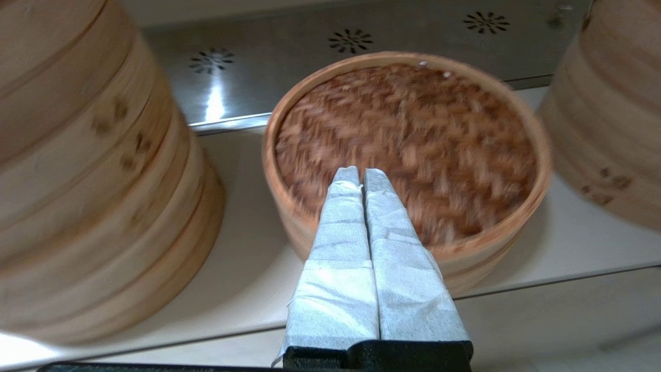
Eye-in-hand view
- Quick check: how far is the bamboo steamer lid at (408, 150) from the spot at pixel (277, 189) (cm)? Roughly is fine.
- Roughly 13cm.
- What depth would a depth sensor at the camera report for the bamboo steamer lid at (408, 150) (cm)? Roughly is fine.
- Roughly 32cm.
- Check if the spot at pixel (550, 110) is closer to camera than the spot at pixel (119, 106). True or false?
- False.
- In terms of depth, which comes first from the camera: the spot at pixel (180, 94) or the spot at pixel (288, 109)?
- The spot at pixel (288, 109).
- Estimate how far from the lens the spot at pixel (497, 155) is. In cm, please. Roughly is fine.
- Roughly 31cm.
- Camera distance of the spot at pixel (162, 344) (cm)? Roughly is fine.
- Roughly 35cm.
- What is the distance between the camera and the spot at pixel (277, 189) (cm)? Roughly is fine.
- Roughly 29cm.
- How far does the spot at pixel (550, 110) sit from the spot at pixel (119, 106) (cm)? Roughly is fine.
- Roughly 45cm.
